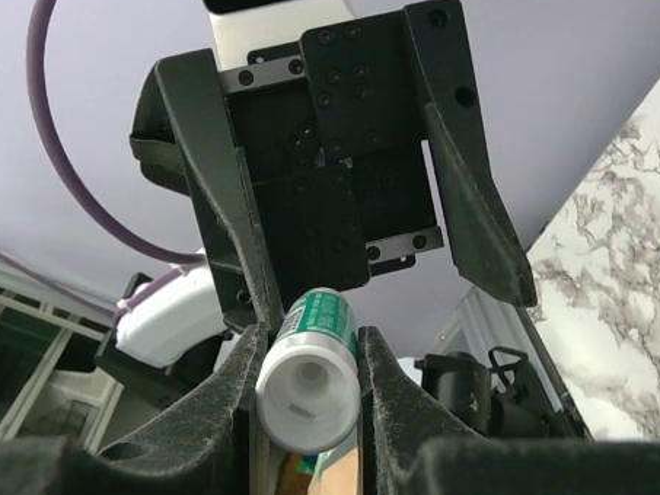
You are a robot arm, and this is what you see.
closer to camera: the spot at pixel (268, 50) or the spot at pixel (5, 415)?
spot at pixel (268, 50)
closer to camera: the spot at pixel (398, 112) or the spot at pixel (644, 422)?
spot at pixel (398, 112)
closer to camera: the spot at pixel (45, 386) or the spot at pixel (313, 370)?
spot at pixel (313, 370)
